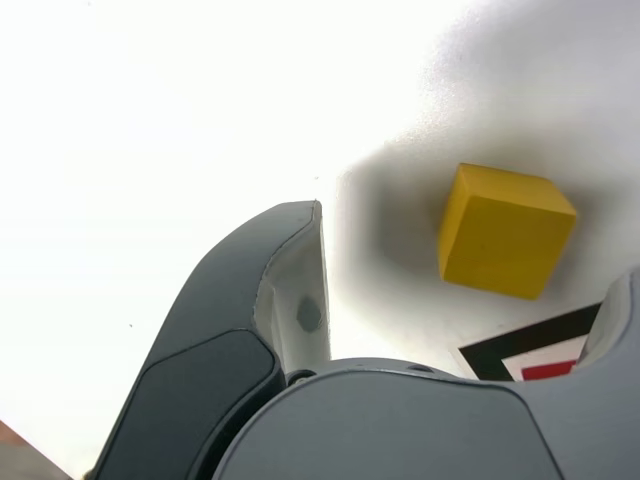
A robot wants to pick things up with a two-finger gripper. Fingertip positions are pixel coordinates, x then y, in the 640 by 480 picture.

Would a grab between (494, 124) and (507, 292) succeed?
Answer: Yes

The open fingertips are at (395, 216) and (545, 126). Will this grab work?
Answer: No

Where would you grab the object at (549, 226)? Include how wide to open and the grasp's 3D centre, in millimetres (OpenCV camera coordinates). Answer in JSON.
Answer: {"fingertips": [[406, 212], [591, 215]], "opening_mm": 78, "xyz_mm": [80, -12, 176]}

